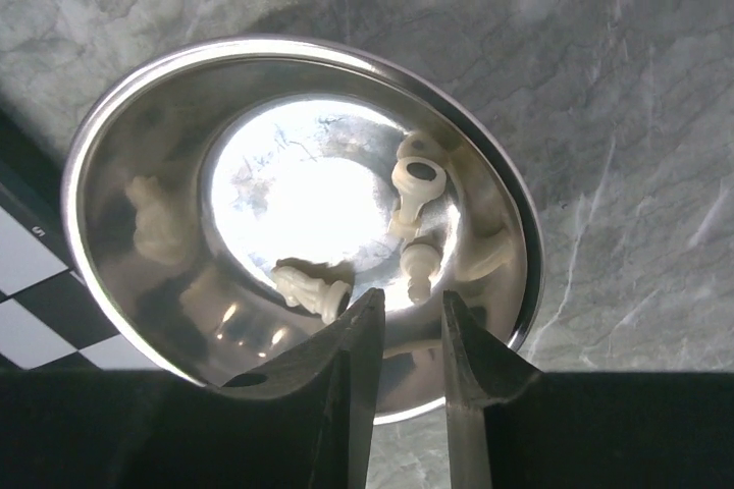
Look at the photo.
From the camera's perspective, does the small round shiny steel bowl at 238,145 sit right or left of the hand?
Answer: Left.
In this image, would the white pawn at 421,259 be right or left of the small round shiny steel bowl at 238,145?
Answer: Right.
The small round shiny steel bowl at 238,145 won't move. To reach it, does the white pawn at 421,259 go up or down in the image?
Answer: Up.
